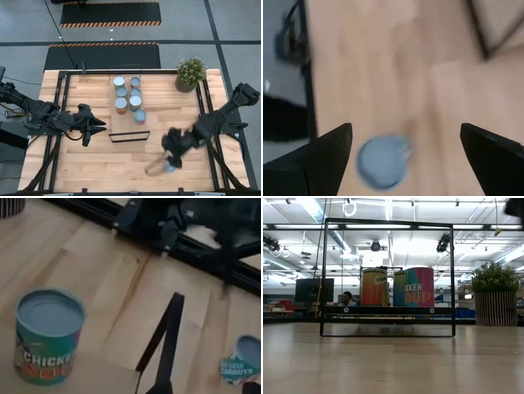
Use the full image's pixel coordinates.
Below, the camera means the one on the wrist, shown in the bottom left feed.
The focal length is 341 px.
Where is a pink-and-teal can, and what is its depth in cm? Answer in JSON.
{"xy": [48, 335], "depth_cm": 30.2}
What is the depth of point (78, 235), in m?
0.63
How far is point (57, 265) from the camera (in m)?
0.56
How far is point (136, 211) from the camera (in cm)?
70.0
